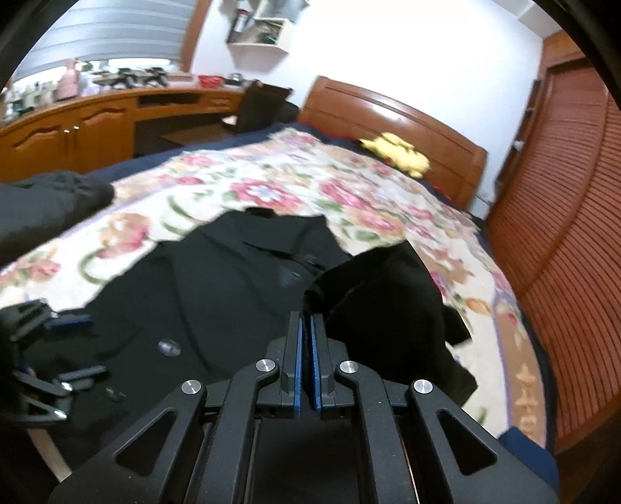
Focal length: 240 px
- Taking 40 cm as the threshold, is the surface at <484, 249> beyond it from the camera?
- yes
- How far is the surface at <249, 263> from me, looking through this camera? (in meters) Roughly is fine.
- about 0.41 m
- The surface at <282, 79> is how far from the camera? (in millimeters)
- about 1660 mm
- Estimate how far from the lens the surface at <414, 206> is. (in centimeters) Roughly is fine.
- about 110 cm
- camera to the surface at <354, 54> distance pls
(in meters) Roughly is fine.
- about 1.35 m
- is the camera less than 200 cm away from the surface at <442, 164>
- yes
